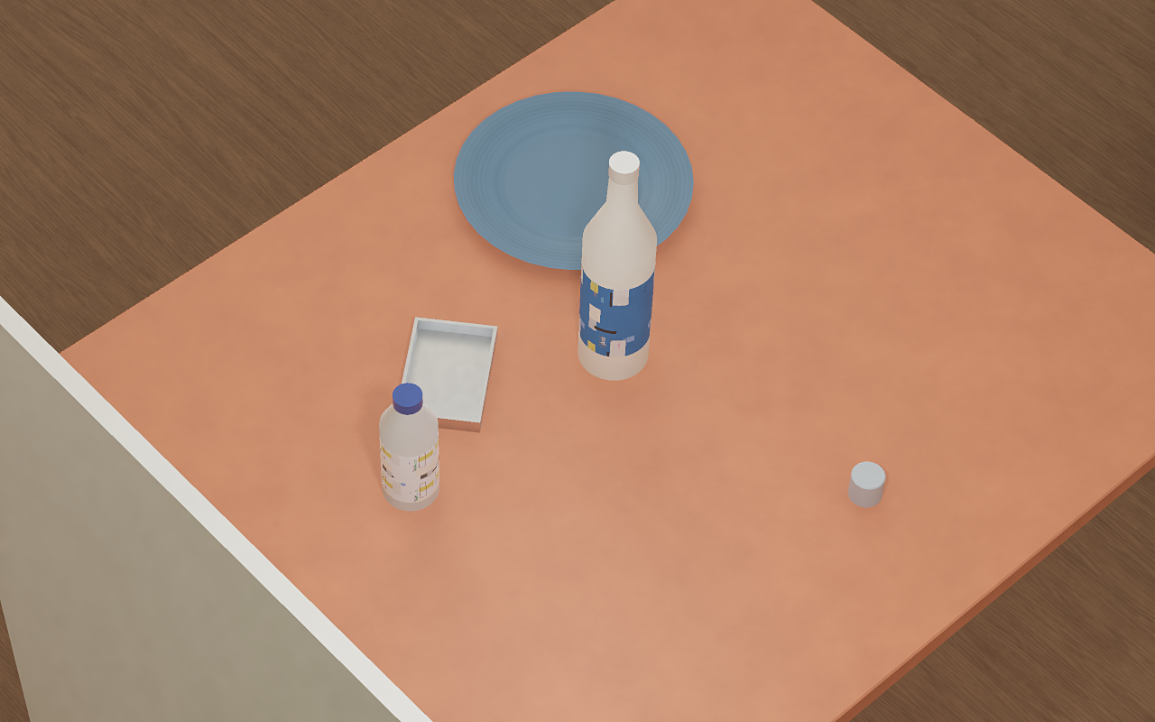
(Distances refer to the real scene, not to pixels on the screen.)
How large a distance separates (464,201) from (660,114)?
27.0cm

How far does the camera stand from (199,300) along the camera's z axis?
2.983 m

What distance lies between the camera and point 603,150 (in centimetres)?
313.1

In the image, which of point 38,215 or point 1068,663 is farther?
point 38,215

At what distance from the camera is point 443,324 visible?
116.23 inches

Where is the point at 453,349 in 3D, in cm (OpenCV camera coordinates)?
(-13.3, -1.2, 294.7)

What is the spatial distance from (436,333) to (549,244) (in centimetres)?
17.2

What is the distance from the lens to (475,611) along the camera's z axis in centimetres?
274.5

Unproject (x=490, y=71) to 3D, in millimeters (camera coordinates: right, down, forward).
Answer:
(-139, -460, 4386)

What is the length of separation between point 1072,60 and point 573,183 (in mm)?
1585

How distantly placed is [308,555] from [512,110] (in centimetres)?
64.0

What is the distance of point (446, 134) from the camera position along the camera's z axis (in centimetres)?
314.5

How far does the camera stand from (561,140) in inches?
123.57

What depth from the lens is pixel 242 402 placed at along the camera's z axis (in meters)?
2.899

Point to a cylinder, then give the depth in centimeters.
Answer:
(866, 484), 281.2 centimeters

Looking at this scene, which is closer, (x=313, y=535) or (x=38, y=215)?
(x=313, y=535)

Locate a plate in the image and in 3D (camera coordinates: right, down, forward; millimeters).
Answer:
[562,175], at (-17, -209, 3105)

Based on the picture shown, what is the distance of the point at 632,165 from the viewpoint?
271.6 centimetres

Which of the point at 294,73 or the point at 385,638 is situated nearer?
the point at 385,638
